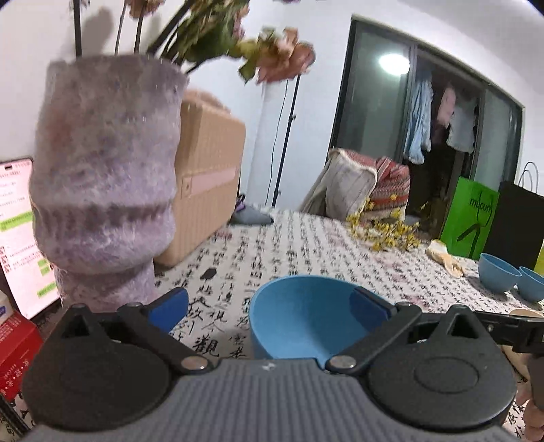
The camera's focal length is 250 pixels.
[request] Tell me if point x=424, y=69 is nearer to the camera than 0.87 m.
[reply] No.
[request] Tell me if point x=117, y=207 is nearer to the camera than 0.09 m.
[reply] No.
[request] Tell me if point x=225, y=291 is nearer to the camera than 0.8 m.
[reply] Yes.
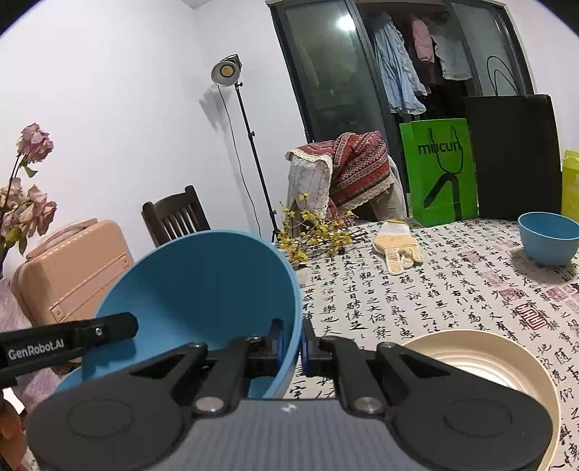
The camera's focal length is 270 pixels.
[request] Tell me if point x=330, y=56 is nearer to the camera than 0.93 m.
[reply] No.
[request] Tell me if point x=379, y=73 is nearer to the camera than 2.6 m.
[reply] Yes.
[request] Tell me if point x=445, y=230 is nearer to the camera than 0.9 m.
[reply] Yes.
